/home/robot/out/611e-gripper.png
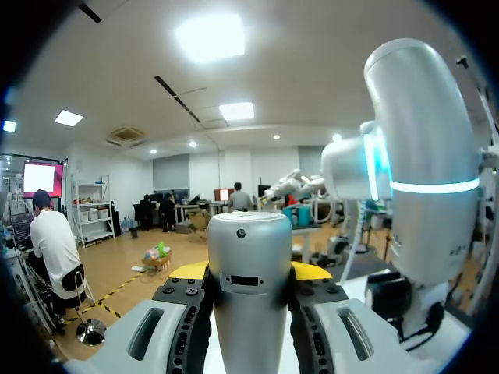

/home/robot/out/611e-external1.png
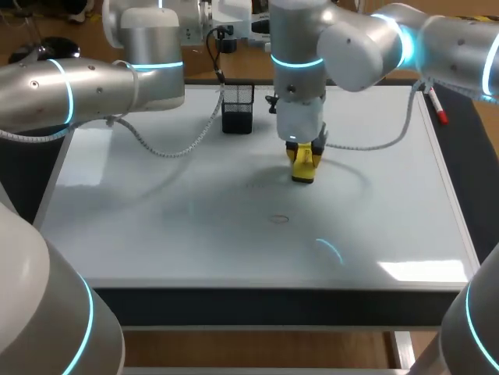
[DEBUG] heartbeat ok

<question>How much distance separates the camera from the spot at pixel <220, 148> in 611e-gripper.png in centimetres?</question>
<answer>485 centimetres</answer>
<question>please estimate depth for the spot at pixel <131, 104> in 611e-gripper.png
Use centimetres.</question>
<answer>188 centimetres</answer>
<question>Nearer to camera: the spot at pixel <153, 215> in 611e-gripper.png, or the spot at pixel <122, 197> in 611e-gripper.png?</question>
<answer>the spot at pixel <122, 197> in 611e-gripper.png</answer>
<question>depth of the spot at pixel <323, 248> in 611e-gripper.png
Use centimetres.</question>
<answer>254 centimetres</answer>
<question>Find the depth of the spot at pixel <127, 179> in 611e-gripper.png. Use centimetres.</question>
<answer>406 centimetres</answer>
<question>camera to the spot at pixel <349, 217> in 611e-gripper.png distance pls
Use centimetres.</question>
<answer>186 centimetres</answer>
